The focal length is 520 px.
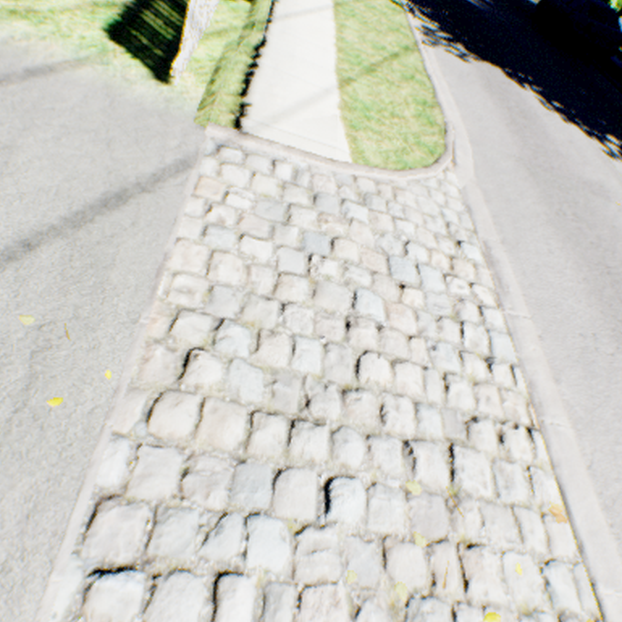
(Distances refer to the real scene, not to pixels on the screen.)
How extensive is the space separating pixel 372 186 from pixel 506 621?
14.8ft

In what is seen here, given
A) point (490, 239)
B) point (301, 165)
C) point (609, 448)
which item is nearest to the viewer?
point (609, 448)

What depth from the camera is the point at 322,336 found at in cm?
403

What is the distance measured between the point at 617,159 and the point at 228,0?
8810 millimetres

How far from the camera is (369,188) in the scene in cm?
597

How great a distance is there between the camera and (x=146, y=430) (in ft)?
9.96

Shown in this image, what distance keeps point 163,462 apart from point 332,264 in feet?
7.95

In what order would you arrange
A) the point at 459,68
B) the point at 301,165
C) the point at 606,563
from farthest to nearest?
the point at 459,68 > the point at 301,165 > the point at 606,563

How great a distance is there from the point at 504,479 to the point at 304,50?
7095 millimetres

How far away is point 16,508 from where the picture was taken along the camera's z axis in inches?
100

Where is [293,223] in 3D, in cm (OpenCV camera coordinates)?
(-16, -83, 495)

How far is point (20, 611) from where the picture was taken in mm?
2271

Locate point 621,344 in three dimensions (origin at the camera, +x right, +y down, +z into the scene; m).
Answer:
(3.52, 0.39, 5.73)

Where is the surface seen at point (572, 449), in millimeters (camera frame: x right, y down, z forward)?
(2194, 1166, 4226)

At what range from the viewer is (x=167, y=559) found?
2.59 meters

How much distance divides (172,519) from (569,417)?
3.51 m

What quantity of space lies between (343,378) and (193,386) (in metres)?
1.10

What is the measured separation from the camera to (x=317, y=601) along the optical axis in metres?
2.67

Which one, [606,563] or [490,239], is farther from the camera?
[490,239]

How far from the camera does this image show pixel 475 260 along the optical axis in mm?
5766

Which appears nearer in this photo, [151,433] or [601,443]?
[151,433]

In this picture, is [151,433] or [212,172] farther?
[212,172]

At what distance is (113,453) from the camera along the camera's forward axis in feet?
9.46
